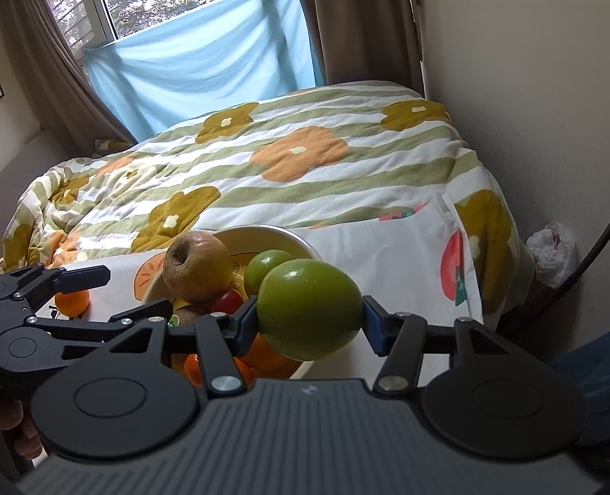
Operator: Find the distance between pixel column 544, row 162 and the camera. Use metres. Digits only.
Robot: 0.527
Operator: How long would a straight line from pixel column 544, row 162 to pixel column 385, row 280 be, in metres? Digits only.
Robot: 0.638
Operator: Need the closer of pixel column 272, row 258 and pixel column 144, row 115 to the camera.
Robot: pixel column 272, row 258
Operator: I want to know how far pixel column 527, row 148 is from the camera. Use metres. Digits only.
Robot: 0.583
